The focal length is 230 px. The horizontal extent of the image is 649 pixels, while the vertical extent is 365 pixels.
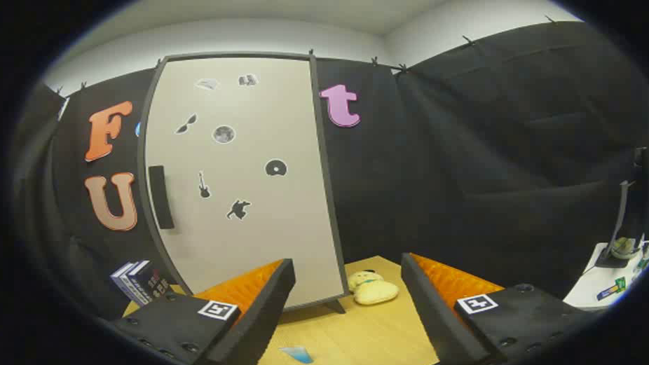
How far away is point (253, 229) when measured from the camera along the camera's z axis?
1.390 feet

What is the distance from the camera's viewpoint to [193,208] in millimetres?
383

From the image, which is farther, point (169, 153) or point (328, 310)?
point (328, 310)

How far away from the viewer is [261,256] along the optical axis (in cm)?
42.8

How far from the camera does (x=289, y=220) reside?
17.65 inches

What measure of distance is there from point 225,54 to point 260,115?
7.52 inches

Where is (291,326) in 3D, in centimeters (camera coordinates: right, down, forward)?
(-10.0, 44.2, 50.0)

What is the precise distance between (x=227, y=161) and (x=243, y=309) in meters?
0.37

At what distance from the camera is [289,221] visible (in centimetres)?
44.8

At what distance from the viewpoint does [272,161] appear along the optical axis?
436 millimetres

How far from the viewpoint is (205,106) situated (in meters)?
0.38

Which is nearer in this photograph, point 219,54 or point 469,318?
point 469,318

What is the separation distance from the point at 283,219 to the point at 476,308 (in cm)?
40.5

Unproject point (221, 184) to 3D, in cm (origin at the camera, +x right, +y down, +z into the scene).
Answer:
(-19.3, 0.4, 40.2)

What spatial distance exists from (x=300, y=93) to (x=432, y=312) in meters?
0.48

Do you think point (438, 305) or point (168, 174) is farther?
point (168, 174)

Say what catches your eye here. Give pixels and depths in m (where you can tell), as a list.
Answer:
- wooden table (367, 341)
- tall pale cabinet (241, 181): 0.415 m
- dark vertical handle (160, 197)
- yellow plush toy (372, 288)
- white side table (612, 272)

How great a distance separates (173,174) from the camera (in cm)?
36.7
